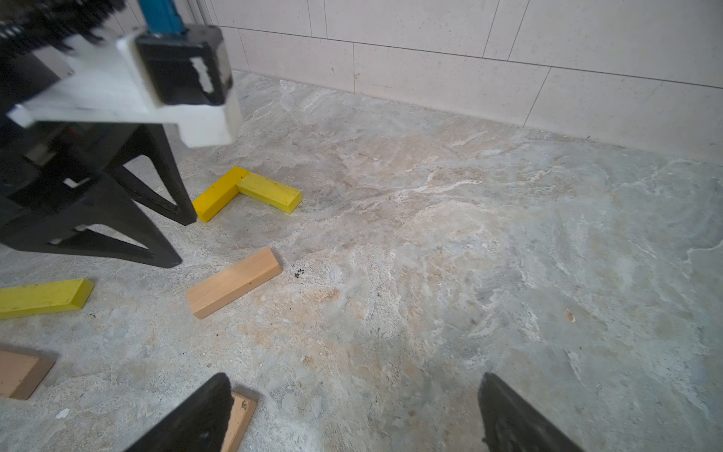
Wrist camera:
Q: how far forward must the claw go to be level with the yellow bar @ <275, 193>
Use centimeters.
A: About 25.8 centimetres.
Q: Along the approach axis only, how far from the fingertips to the yellow block @ <61, 295>? Use centimeters.
A: About 14.4 centimetres.
Q: Verify: TCP axis passes within 4.6 centimetres of the yellow bar @ <275, 193>.
A: Nope.
